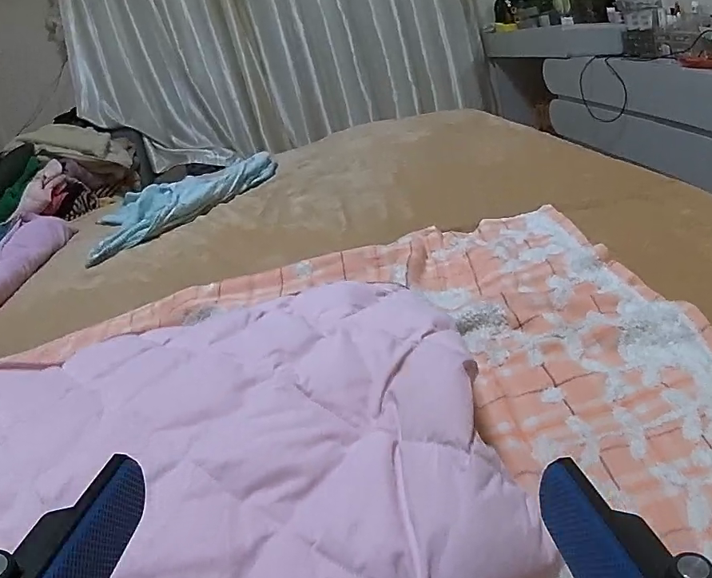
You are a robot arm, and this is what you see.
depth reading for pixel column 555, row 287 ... 44 cm
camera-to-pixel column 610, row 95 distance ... 154 cm
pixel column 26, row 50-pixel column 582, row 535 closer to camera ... pixel column 582, row 535
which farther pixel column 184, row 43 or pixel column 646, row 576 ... pixel column 184, row 43
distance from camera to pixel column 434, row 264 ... 55 cm
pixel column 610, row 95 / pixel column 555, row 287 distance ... 152 cm
